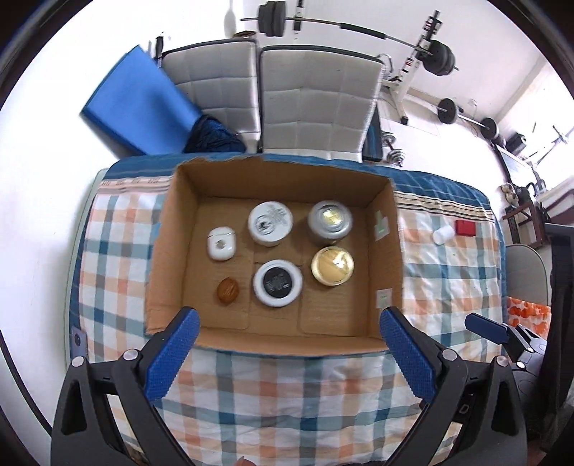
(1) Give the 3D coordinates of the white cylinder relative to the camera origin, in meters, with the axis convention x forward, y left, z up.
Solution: 0.370, -0.317, 0.017
